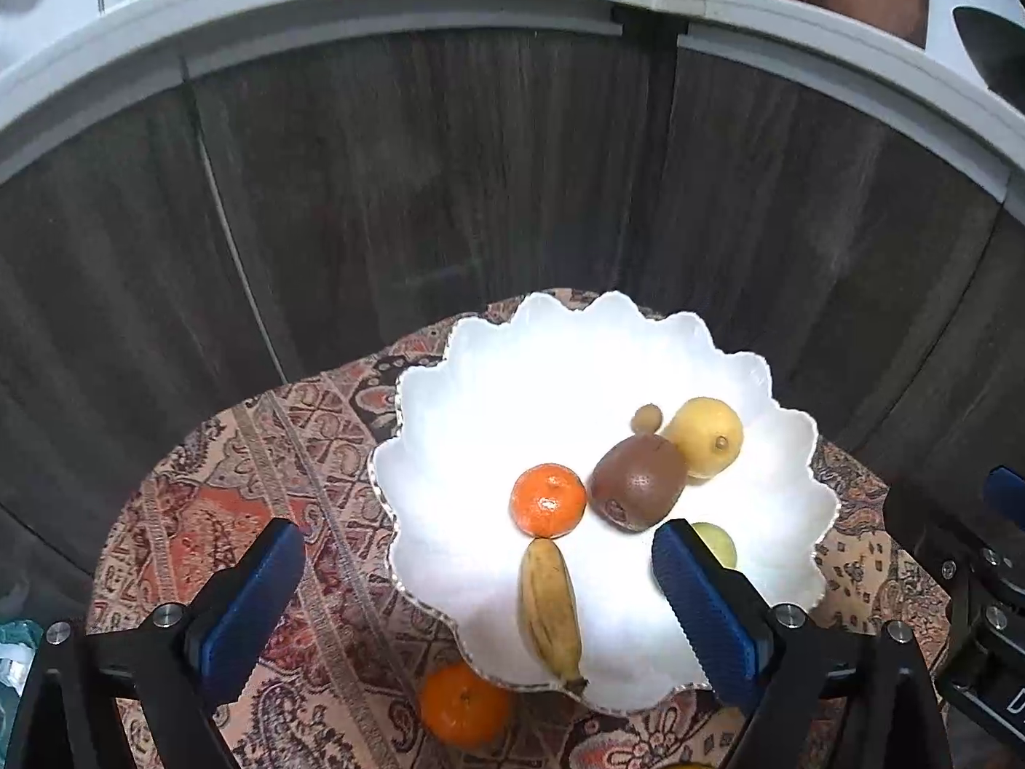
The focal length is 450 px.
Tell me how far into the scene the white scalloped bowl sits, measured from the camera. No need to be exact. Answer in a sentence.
The depth is 328 millimetres.

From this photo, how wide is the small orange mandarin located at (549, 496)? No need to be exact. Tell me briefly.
Looks like 46 millimetres.

